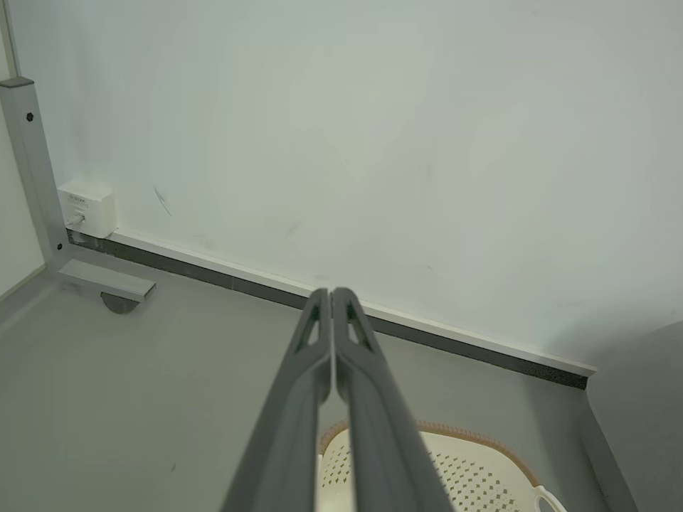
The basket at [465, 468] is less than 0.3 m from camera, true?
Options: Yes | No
No
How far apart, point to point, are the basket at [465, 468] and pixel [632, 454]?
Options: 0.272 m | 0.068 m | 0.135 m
0.272 m
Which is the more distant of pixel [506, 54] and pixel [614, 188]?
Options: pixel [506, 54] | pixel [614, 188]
pixel [614, 188]
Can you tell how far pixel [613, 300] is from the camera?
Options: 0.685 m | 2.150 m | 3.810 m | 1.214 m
0.685 m
